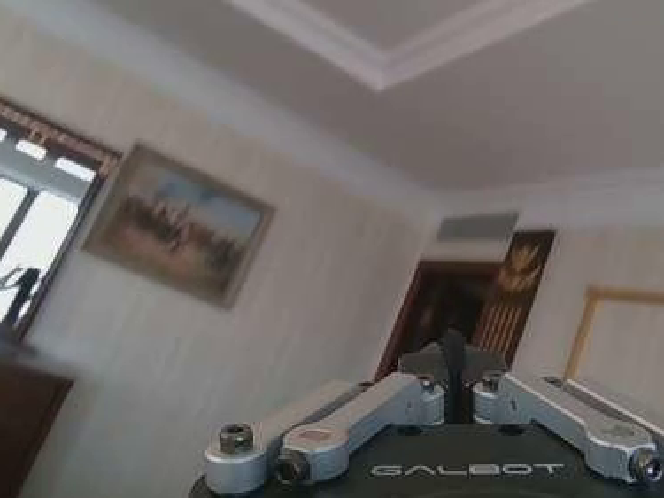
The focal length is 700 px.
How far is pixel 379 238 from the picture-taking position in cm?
413.0

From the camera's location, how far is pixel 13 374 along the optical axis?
2.97 meters

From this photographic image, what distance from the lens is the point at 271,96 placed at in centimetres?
367.9

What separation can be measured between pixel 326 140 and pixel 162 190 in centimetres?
92.6

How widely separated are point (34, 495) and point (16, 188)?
55.74 inches

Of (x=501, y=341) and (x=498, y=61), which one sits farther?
(x=501, y=341)

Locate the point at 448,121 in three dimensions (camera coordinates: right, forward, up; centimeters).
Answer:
(52.7, 308.1, 57.3)

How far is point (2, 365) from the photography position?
2.96m

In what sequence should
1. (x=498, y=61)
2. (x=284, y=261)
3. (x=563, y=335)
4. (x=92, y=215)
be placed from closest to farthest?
(x=498, y=61)
(x=563, y=335)
(x=92, y=215)
(x=284, y=261)

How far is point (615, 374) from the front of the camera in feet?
8.27

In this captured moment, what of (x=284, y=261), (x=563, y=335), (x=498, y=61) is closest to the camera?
(x=498, y=61)

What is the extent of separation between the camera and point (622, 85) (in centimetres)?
221.8

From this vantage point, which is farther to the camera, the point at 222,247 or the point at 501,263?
the point at 222,247

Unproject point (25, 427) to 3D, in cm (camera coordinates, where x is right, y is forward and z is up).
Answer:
(-121.9, 298.9, -71.3)

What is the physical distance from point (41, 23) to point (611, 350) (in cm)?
296.5

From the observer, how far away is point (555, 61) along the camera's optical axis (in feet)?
7.37

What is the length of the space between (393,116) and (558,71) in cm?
108.1

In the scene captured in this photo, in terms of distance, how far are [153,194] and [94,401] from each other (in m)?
1.04

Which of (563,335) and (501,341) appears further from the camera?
(501,341)

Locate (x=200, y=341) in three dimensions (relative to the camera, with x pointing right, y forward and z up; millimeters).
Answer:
(-666, 3737, -471)

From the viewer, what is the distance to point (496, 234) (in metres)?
3.58

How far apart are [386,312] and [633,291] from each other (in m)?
1.78

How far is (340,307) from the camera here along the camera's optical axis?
4038 millimetres
